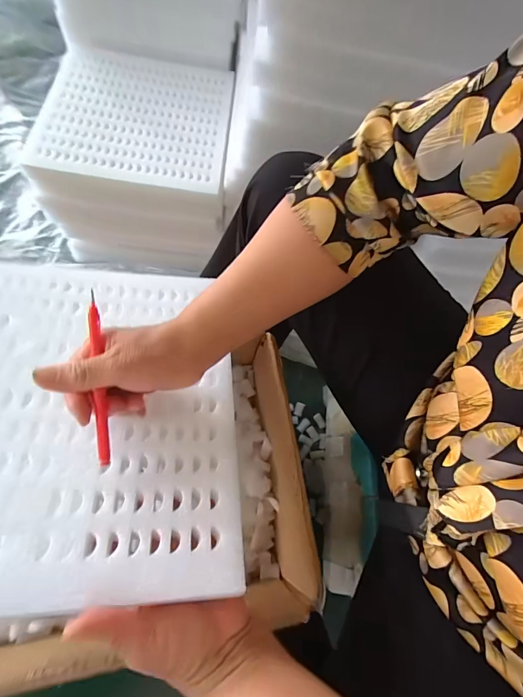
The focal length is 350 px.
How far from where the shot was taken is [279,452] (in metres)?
0.432

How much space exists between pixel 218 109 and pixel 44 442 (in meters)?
0.718

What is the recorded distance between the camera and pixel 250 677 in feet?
0.785

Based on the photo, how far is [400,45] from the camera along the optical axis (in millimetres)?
463

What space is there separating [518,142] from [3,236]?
99.8 cm

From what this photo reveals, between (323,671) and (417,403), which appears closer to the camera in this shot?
(417,403)

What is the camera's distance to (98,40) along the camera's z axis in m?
0.748

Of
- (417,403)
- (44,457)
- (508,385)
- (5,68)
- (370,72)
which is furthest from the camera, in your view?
(5,68)

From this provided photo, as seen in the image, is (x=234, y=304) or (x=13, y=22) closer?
(x=234, y=304)

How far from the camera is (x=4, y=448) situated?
283 mm

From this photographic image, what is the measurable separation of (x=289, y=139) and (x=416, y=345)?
34.8cm

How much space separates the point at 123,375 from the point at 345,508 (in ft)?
1.385

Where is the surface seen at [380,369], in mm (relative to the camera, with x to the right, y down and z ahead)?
(159, 28, 469)

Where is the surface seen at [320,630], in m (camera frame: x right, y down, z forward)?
(0.077, 0.365, 0.455)

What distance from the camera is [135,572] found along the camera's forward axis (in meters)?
0.249

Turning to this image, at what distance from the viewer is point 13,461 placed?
27.8 cm

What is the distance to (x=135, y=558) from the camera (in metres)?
0.255

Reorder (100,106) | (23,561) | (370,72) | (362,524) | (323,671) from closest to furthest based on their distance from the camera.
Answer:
(23,561)
(323,671)
(370,72)
(362,524)
(100,106)

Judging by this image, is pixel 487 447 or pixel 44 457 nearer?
pixel 487 447

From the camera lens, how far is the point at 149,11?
27.67 inches

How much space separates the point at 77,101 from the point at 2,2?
2.998 ft

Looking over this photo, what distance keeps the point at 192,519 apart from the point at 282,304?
190 mm

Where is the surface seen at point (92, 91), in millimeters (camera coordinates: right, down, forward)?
(-333, -506, 692)
